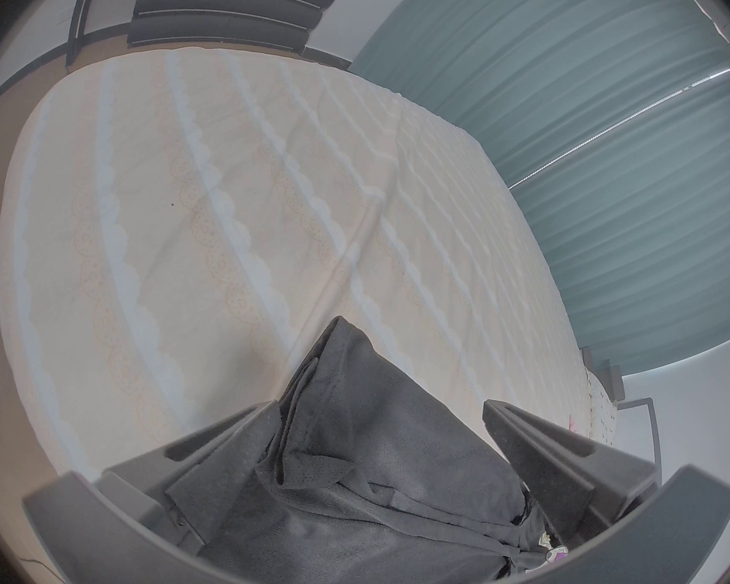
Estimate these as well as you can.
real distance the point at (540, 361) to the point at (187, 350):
24.3 inches
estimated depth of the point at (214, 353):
4.3 inches
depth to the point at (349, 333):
6.0 inches
